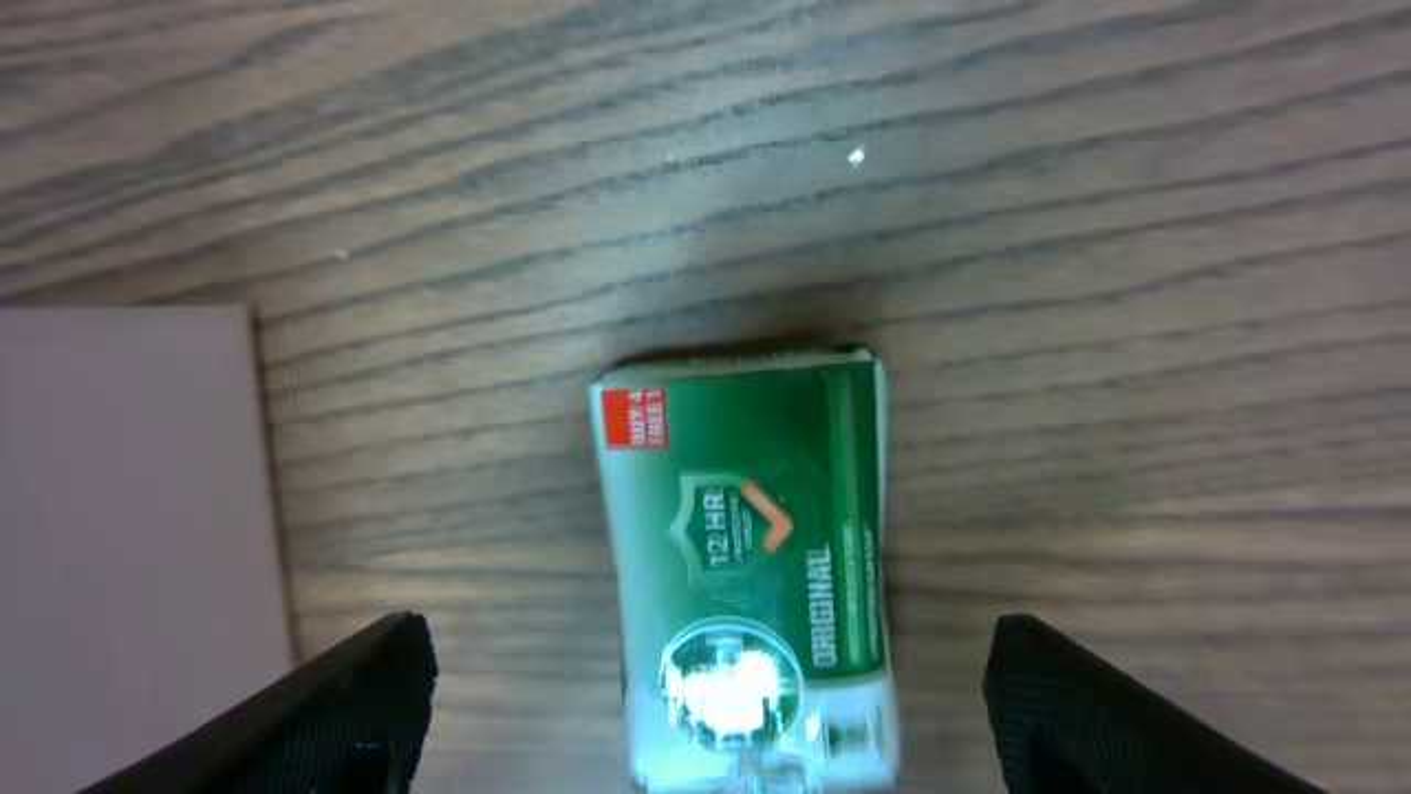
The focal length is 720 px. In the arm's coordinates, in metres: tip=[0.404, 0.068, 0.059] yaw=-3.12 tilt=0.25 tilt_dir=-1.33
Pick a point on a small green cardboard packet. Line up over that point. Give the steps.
Small green cardboard packet: at (741, 440)
Spot straight below the gripper: (711, 543)
Gap right in the image ≈ 0.005 m
Gap up in the image ≈ 0.020 m
Image right, in the arm's axes = (cos(yaw), sin(yaw)) = (cos(-3.12), sin(-3.12)) = (-1.000, -0.022)
Image up, in the arm's axes = (-sin(yaw), cos(yaw)) = (0.022, -1.000)
Move = gap right · image right + gap up · image up = 0.005 · (-1.000, -0.022) + 0.020 · (0.022, -1.000) = (-0.005, -0.020) m
Goal = tip + move = (0.404, 0.068) + (-0.005, -0.020) = (0.399, 0.048) m
Length of the move = √((-0.005)² + (-0.020)²) = 0.021 m
Lined up before the move (within 0.02 m)? 0.021 ≥ 0.02, so no
